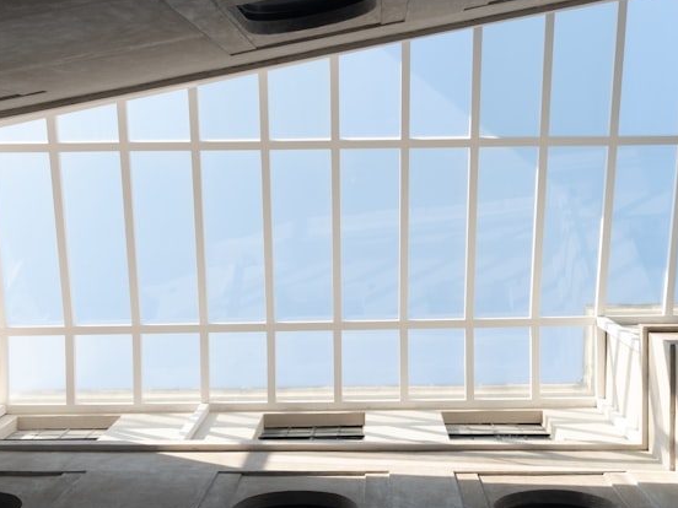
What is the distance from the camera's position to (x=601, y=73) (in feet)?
66.1

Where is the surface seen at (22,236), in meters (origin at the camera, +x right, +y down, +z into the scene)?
(-8.65, -0.49, 20.96)

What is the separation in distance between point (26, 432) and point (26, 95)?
12574 millimetres

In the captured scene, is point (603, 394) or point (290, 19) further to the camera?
point (603, 394)

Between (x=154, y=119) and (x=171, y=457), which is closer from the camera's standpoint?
(x=171, y=457)

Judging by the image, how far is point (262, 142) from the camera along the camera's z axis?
20.4 metres

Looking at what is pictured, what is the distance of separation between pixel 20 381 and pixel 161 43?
14988 millimetres

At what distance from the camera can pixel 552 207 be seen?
20775mm

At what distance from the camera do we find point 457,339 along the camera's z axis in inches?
858

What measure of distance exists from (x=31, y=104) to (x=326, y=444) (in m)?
8.73

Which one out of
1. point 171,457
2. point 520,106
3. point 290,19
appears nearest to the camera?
point 290,19

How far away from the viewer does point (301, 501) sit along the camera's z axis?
45.0 feet

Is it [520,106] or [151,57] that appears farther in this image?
[520,106]

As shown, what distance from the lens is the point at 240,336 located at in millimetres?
21679

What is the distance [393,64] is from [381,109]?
1.19 metres

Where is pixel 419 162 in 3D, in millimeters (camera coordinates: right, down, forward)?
(2110, -2416, 20605)

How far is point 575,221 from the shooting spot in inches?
821

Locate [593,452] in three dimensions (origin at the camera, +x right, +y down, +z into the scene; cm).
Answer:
(515, 402, 1595)

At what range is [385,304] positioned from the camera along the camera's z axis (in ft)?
70.8

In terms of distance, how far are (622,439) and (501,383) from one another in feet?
13.7

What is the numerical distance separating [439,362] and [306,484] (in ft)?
28.5

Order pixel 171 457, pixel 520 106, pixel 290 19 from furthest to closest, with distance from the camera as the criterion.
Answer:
pixel 520 106, pixel 171 457, pixel 290 19

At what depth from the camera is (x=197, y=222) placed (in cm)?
2077
